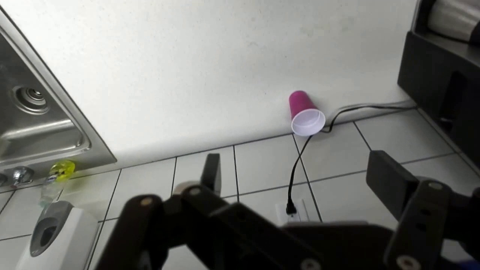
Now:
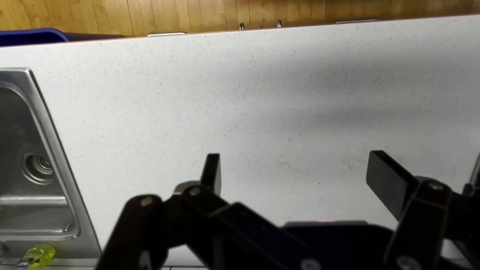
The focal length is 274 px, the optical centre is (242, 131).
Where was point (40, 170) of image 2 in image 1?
[32, 102]
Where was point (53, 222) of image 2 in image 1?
[65, 141]
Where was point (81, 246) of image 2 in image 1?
[95, 156]
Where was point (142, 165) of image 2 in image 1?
[127, 71]
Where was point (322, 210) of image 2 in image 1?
[291, 81]
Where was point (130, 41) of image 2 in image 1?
out of view
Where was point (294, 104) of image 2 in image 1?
out of view
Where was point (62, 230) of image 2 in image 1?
[75, 146]
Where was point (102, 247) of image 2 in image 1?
[113, 153]
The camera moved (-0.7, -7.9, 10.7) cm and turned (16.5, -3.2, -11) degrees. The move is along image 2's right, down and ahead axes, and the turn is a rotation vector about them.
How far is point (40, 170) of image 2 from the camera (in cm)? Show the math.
Same point in image 1: (32, 102)
Lens distortion: small
Corrected for the turn = (32, 102) rotated by (-16.5, 3.2, 11) degrees = (58, 144)
Shift in y = 144 − 170 = -26 px
Pixels from centre = 144 − 131 = 13 px
Depth = (focal length × move down − pixels from centre × move ahead) / shift = (274 × (-7.9) − 13 × 10.7) / (-26) = (-2164.6 − 139.1) / (-26) = -2303.7 / (-26) = 88.6 cm
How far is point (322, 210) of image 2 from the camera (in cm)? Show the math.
Same point in image 1: (291, 81)
Lens distortion: small
Corrected for the turn = (291, 81) rotated by (-16.5, 3.2, 11) degrees = (308, 172)
Shift in y = 172 − 210 = -38 px
Pixels from centre = 172 − 131 = 41 px
Depth = (focal length × move down − pixels from centre × move ahead) / shift = (274 × (-7.9) − 41 × 10.7) / (-38) = (-2164.6 − 438.7) / (-38) = -2603.3 / (-38) = 68.5 cm
